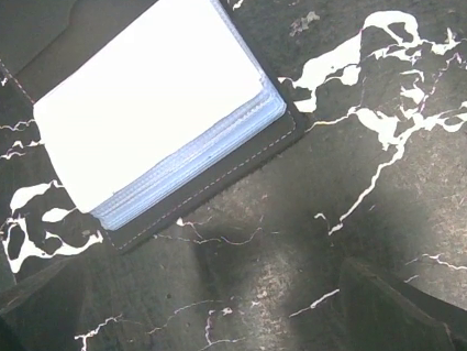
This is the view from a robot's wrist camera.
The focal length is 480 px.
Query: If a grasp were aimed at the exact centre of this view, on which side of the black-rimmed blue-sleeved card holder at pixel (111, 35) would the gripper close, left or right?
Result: right
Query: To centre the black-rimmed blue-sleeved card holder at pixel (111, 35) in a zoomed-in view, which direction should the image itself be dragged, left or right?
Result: right
